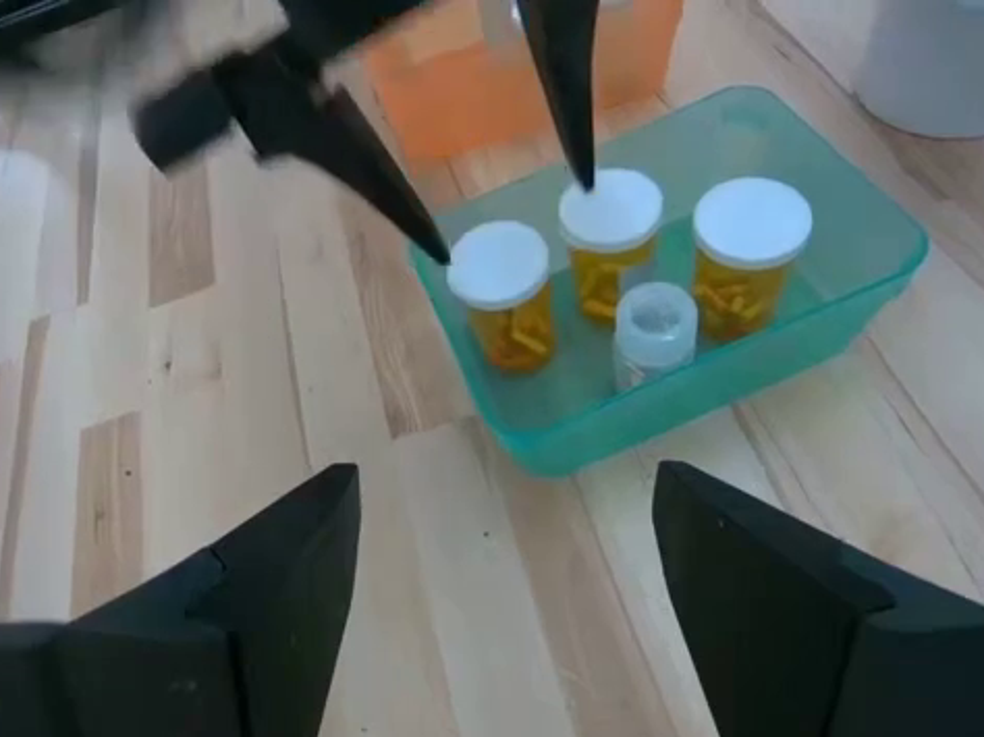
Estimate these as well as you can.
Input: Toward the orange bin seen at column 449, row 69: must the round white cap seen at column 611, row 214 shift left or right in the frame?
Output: Left.
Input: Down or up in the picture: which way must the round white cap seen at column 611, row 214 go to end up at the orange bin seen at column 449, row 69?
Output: Up.
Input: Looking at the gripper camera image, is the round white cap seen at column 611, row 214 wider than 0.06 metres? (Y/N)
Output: N.
